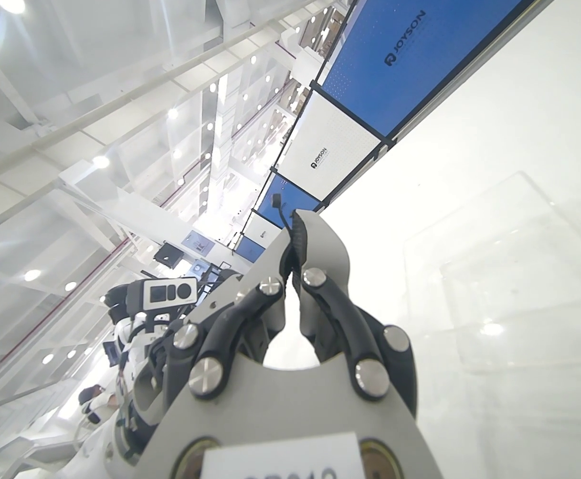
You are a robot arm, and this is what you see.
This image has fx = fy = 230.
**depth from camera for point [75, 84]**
~4.189 metres

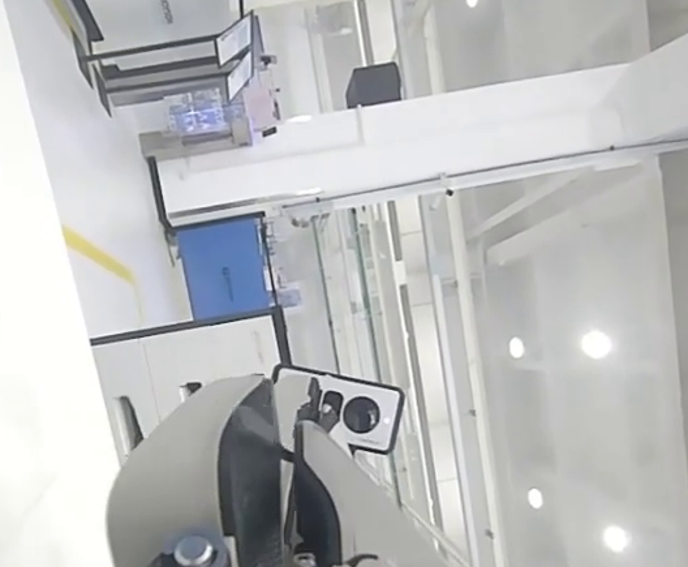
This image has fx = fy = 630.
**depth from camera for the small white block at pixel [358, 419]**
~0.272 metres

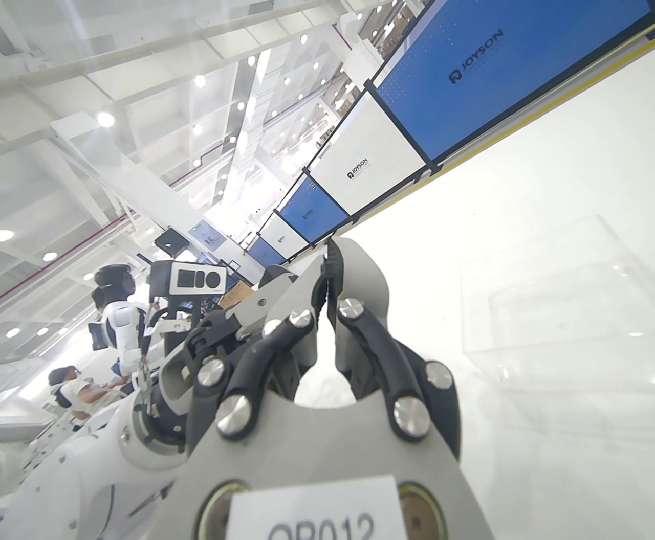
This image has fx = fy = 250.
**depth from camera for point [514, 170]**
~0.333 metres

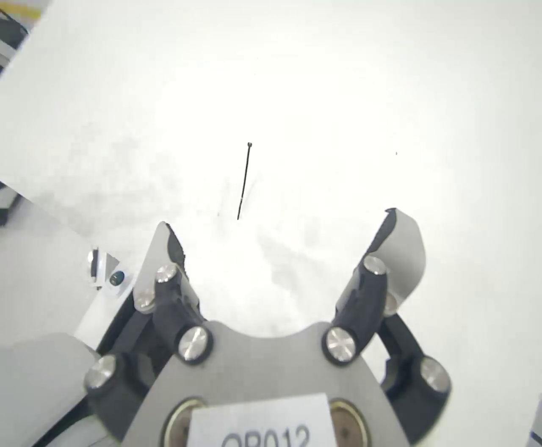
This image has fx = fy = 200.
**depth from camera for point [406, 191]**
~0.226 metres

